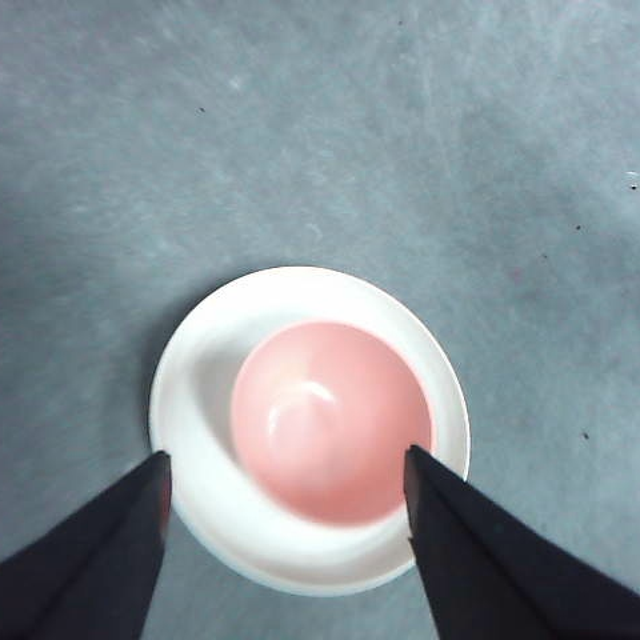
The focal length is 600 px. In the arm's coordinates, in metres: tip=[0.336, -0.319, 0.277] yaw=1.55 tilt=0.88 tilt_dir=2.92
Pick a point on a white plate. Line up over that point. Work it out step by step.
White plate: at (294, 554)
Going straight down, the gripper lands at: (187, 582)
Error right in the picture ≈ 0.059 m
Error up in the picture ≈ 0.015 m
Picture right, in the arm's axes = (cos(yaw), sin(yaw)) = (cos(1.55), sin(1.55)) = (0.021, 1.000)
Picture up, in the arm's axes = (-sin(yaw), cos(yaw)) = (-1.000, 0.021)
Move = error right · picture right + error up · picture up = 0.059 · (0.021, 1.000) + 0.015 · (-1.000, 0.021) = (-0.014, 0.059) m
Target = tip + move = (0.336, -0.319) + (-0.014, 0.059) = (0.322, -0.260) m
Distance to move = √((-0.014)² + 0.059²) = 0.061 m
Lined up before the move (within 0.02 m)? 0.061 ≥ 0.02, so no
